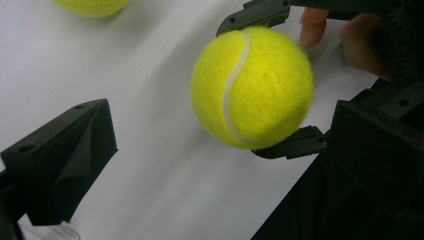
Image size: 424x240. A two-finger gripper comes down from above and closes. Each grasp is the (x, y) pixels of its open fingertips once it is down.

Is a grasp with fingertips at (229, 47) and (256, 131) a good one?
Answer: No

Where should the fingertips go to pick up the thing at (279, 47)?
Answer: [[227, 15], [256, 161]]

